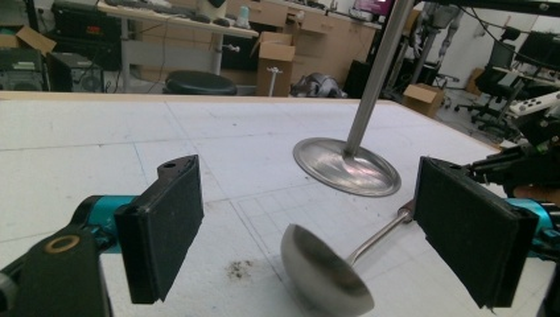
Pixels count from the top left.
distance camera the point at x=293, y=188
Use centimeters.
The point at x=293, y=188 sits about 31.8 cm away.
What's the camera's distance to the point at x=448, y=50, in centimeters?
About 368.6 cm from the camera.
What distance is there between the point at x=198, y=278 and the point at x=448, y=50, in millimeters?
4399 mm or so.
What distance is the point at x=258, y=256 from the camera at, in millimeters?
The point at x=258, y=256 sits about 223 mm away.
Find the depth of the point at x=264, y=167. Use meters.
0.345 m or so.
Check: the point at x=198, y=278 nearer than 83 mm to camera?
No
